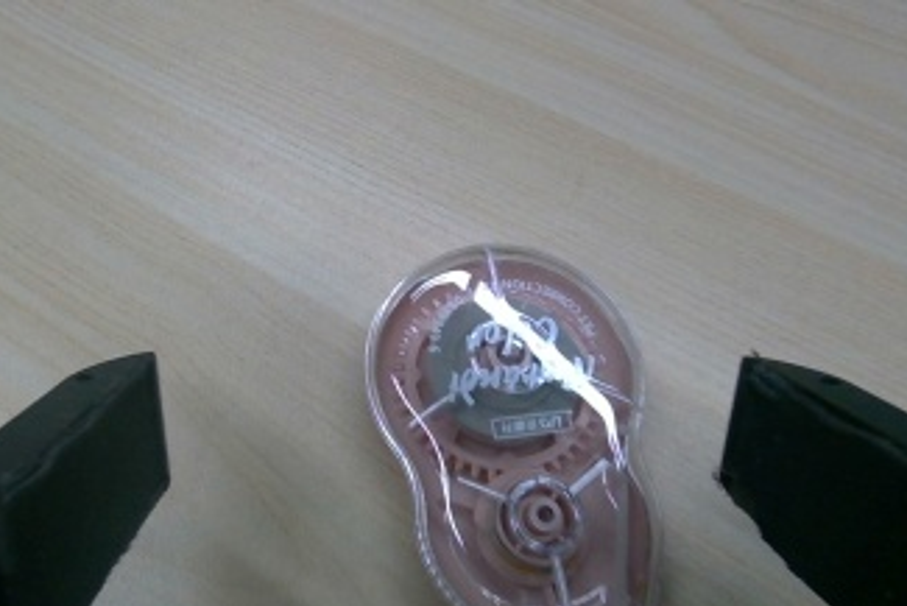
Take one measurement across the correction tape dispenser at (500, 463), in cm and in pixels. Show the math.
Physical size ~ 4.3 cm
Edges: (406, 473), (634, 451)
Size in pixels = sqrt((634 - 406)**2 + (473 - 451)**2) = 229 px
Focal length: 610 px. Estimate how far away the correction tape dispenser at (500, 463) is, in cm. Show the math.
Depth = focal length * physical size / size in pixels = 610 * 4.3 / 229 = 11.5 cm
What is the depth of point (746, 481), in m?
0.084
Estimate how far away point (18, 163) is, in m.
0.152
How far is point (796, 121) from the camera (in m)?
0.161
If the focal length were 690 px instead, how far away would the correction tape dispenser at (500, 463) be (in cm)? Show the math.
Depth = focal length * physical size / size in pixels = 690 * 4.3 / 229 = 13.0 cm
